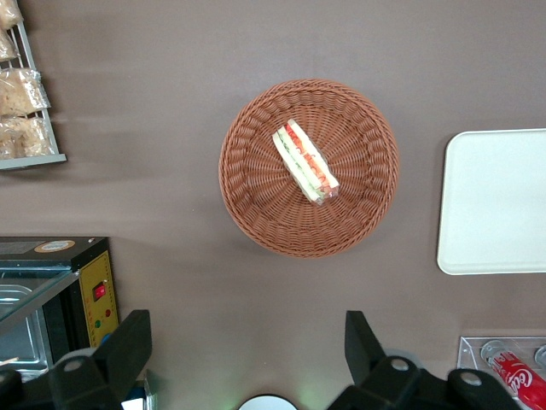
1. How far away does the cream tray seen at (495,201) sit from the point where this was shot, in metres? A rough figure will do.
Approx. 0.60 metres.
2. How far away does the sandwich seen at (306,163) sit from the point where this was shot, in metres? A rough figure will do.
Approx. 0.50 metres.
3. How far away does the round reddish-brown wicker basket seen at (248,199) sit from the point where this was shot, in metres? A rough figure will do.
Approx. 0.59 metres.
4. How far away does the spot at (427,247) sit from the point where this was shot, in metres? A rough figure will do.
Approx. 0.62 metres.
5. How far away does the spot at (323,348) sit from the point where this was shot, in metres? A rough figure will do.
Approx. 0.68 metres.
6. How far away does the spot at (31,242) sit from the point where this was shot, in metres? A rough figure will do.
Approx. 0.61 metres.
